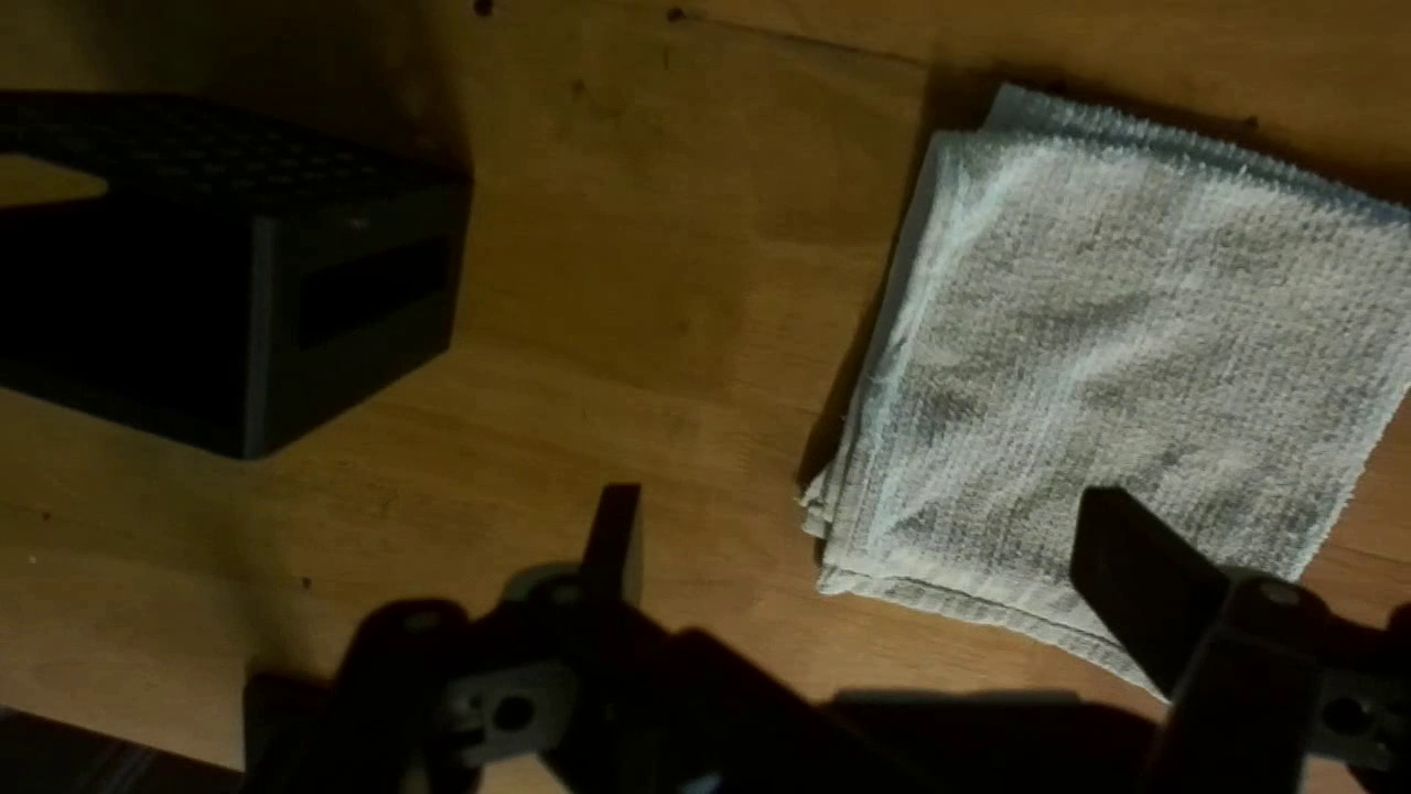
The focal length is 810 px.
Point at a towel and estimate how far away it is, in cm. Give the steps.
Position in the image: (1143, 329)
Edges: (1035, 637), (1213, 140)
Size in pixels = sqrt((1213 - 1035)^2 + (637 - 140)^2) = 528 px
True size ≈ 21.5 cm
Depth = focal length * true size / size in pixels = 810 * 21.5 / 528 = 33.0 cm
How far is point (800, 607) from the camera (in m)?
0.387
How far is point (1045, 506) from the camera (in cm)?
34.0
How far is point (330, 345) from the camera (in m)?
0.262
